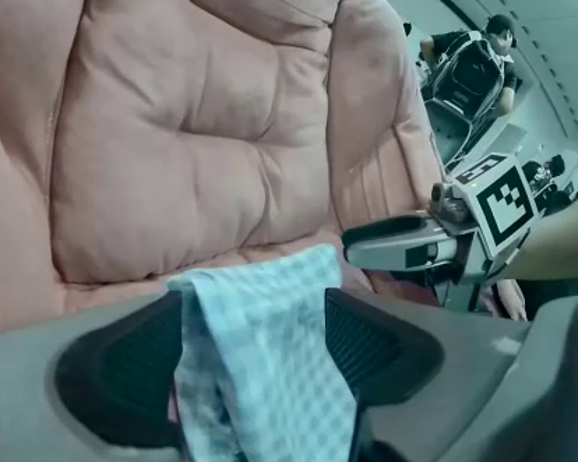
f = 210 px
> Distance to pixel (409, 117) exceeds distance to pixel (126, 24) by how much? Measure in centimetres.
22.3 cm.
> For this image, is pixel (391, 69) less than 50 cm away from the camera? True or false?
True.
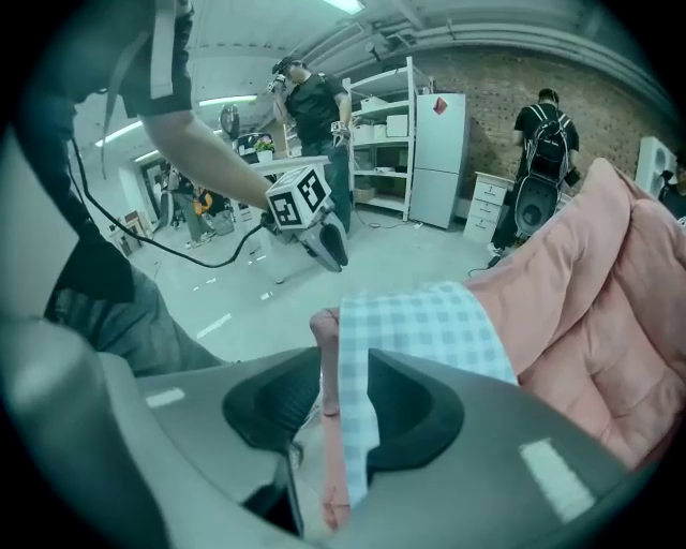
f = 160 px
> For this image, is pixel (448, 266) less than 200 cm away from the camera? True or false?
True.
